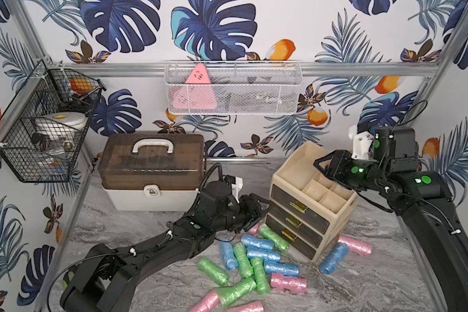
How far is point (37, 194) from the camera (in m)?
0.955
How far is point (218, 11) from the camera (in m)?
0.844
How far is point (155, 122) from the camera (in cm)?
115.4
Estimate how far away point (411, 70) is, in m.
0.968
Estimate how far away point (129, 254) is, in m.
0.520
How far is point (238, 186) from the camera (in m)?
0.812
